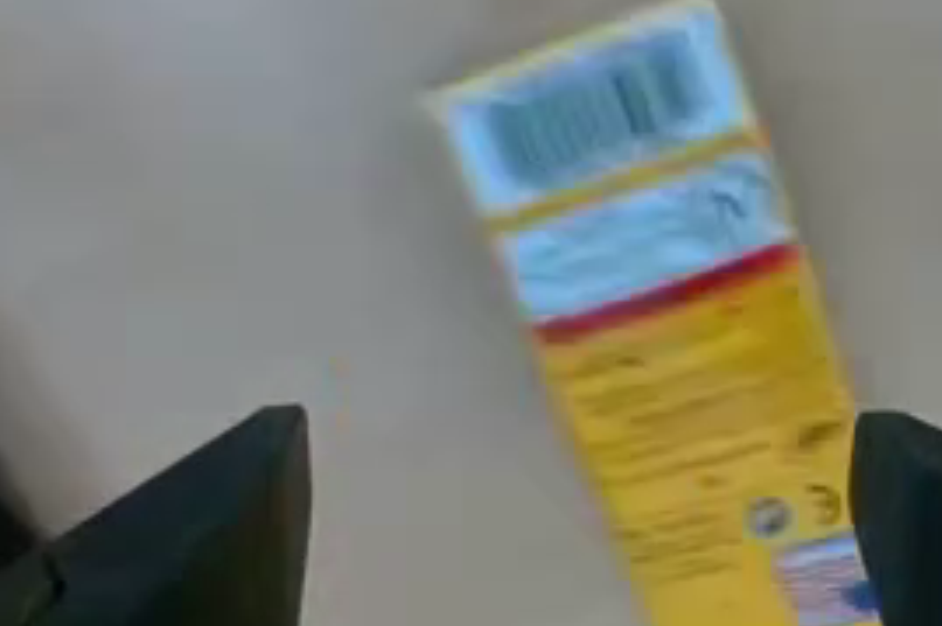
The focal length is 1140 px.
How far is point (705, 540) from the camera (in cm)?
14.6
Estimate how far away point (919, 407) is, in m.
0.15
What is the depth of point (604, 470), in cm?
14.7
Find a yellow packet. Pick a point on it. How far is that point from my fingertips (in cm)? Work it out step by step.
Where the fingertips would meet: pixel (575, 465), depth ≈ 11.0 cm
Yellow packet: pixel (674, 347), depth ≈ 13.9 cm
Ahead = object depth − fingertip depth = 13.9 − 11.0 = 2.9 cm
Right of the fingertips ≈ 1.5 cm
Down from the fingertips ≈ -0.9 cm
Distance = √(ahead² + right² + down²) = √(2.9² + 1.5² + (-0.9)²) = 3.4 cm
